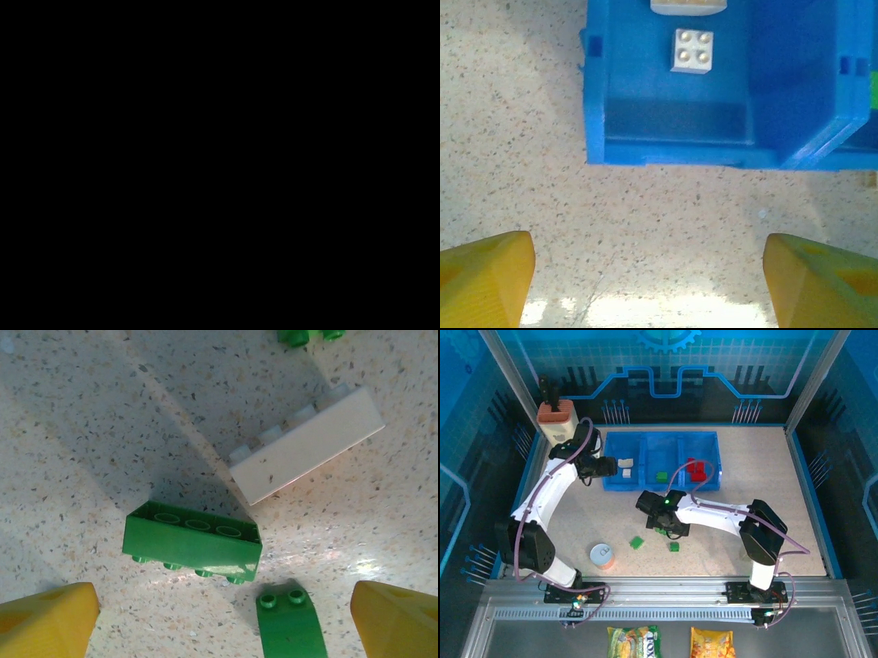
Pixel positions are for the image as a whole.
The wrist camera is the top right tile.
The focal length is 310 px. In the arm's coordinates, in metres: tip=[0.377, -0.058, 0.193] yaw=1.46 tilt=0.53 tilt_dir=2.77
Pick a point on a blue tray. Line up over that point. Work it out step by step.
Blue tray: pixel (668, 152)
Where the gripper would land: (617, 181)
Error right in the image ≈ 0.032 m
Error up in the image ≈ 0.027 m
Image right, in the arm's axes = (cos(yaw), sin(yaw)) = (cos(1.46), sin(1.46)) = (0.111, 0.994)
Image up, in the arm's axes = (-sin(yaw), cos(yaw)) = (-0.994, 0.111)
Move = error right * image right + error up * image up = 0.032 * (0.111, 0.994) + 0.027 * (-0.994, 0.111) = (-0.023, 0.035) m
Goal = tip + move = (0.377, -0.058) + (-0.023, 0.035) = (0.354, -0.023) m
Length of the move = sqrt((-0.023)^2 + 0.035^2) = 0.042 m
Lined up before the move (within 0.02 m)? 0.042 >= 0.02, so no
